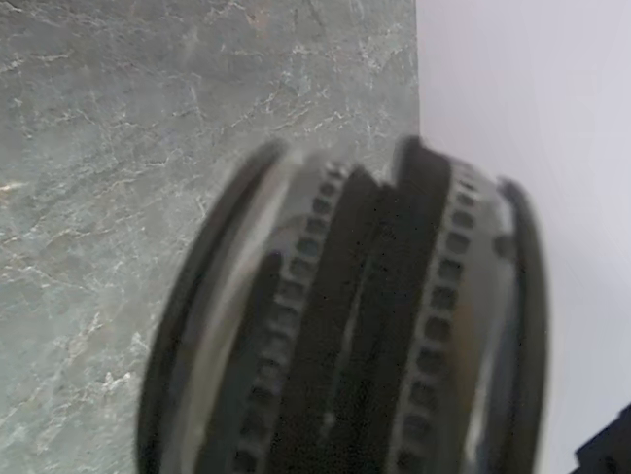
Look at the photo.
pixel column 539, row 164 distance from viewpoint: 28.3 inches
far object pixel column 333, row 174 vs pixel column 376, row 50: pixel column 376, row 50
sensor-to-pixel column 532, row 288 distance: 2.9 inches
